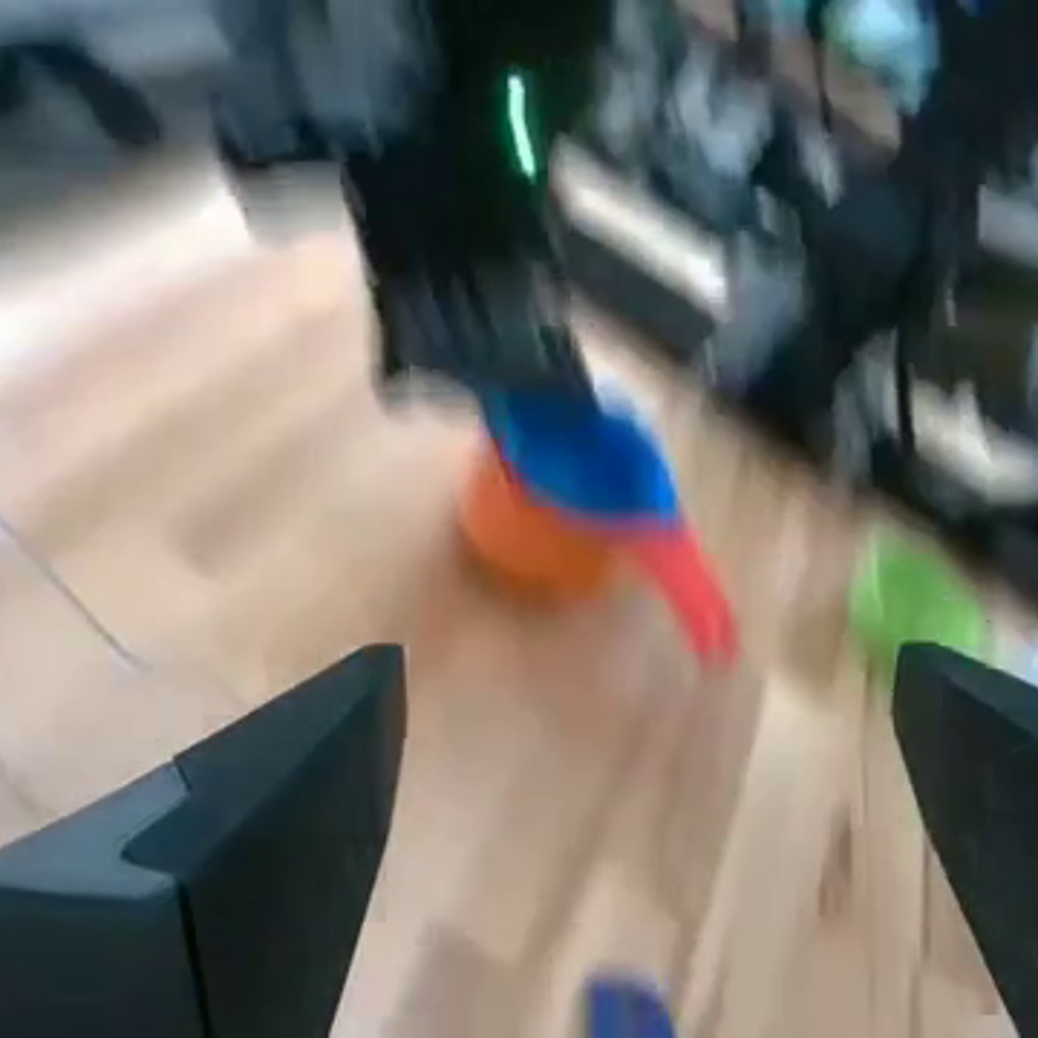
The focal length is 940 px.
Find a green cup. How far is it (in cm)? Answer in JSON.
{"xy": [912, 604], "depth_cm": 51.2}
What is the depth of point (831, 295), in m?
0.545
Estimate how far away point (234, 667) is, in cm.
32.6
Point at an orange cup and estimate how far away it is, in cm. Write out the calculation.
Location: (549, 557)
Edge pixels: (467, 493), (594, 592)
Size in the image = sqrt((594 - 467)**2 + (592 - 493)**2) = 161 px
Physical size ~ 7.1 cm
Depth = focal length * physical size / size in the image = 940 * 7.1 / 161 = 41.5 cm
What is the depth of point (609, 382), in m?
0.564
